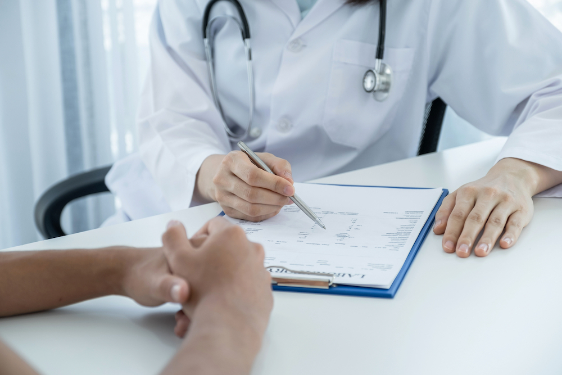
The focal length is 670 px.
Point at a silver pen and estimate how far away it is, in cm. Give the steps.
Pixel: (267, 170)
Edge pixels: (238, 143), (325, 228)
Apparent size = sqrt((325 - 238)^2 + (228 - 143)^2) = 122 px
Real size: about 18.5 cm
Distance = focal length * real size / apparent size = 670 * 18.5 / 122 = 101.6 cm
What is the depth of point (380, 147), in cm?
150.5
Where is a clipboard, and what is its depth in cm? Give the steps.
Pixel: (350, 290)
Edge pixels: (274, 290), (448, 194)
Apparent size = sqrt((448 - 274)^2 + (290 - 194)^2) = 199 px
Real size: about 23.7 cm
Distance = focal length * real size / apparent size = 670 * 23.7 / 199 = 79.8 cm
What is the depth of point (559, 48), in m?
1.258
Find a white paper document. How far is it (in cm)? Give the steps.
Pixel: (347, 234)
Edge pixels: (252, 240), (424, 224)
Apparent size = sqrt((424 - 252)^2 + (240 - 224)^2) = 173 px
Real size: about 24.3 cm
Distance = focal length * real size / apparent size = 670 * 24.3 / 173 = 94.1 cm
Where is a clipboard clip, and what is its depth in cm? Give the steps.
Pixel: (302, 281)
Edge pixels: (265, 268), (333, 281)
Apparent size = sqrt((333 - 265)^2 + (281 - 268)^2) = 69 px
Real size: about 8.3 cm
Distance = focal length * real size / apparent size = 670 * 8.3 / 69 = 80.6 cm
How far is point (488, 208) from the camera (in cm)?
94.3
